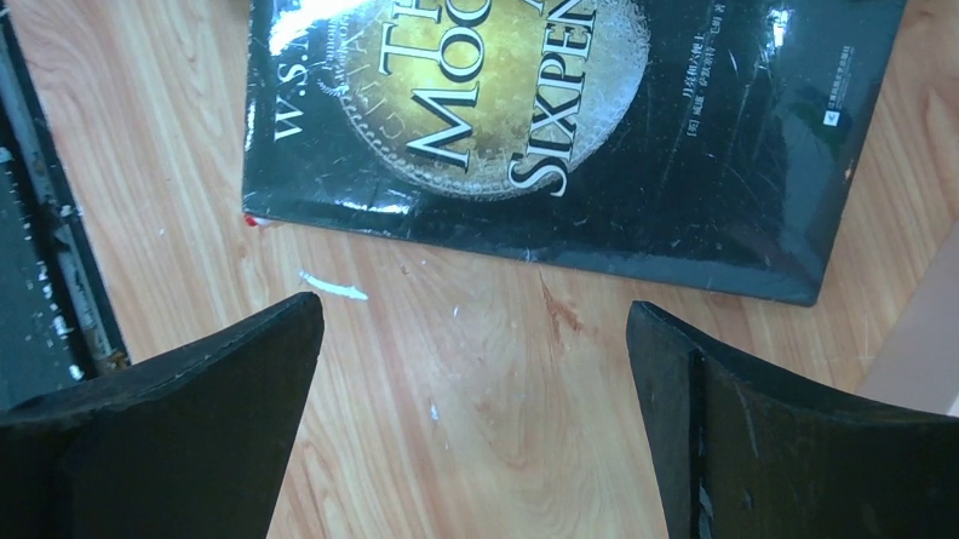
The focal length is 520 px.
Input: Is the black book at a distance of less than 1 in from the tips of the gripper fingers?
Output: No.
